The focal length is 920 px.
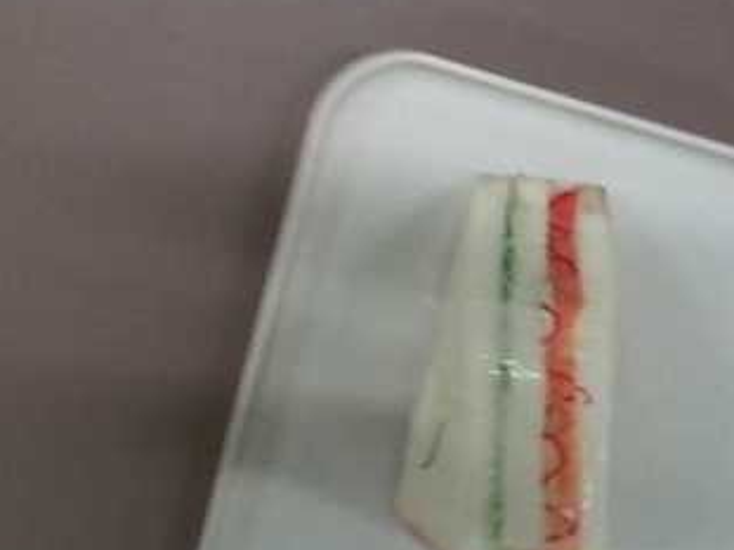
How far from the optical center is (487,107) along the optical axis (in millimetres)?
331

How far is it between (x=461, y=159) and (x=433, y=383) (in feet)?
0.270

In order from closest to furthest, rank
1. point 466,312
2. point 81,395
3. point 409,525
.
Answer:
point 466,312
point 409,525
point 81,395

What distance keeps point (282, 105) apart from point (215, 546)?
0.589ft

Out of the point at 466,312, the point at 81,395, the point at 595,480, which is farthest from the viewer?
the point at 81,395

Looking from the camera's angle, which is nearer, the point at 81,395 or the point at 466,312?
the point at 466,312

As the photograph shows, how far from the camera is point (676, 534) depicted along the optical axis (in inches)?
14.80

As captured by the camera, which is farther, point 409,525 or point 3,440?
point 3,440

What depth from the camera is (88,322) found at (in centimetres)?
35.4

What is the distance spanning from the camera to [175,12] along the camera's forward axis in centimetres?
32.6

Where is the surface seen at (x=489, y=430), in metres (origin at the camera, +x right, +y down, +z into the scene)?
(0.038, 0.048, 0.282)

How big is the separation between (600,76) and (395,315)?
0.116m

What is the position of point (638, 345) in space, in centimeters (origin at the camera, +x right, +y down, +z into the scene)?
(10.6, 2.8, 35.5)

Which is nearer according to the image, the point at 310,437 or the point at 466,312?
the point at 466,312

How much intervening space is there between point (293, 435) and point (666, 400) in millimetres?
149

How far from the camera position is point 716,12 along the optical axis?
32.6cm

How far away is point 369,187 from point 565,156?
0.239 ft

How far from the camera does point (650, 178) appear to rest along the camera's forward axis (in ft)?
1.110

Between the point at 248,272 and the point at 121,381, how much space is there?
68 mm

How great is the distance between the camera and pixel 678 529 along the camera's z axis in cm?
37.5

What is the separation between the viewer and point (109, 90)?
332 millimetres

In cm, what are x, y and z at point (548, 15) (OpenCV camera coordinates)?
(6.5, -9.3, 32.6)

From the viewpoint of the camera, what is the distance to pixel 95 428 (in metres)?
0.365
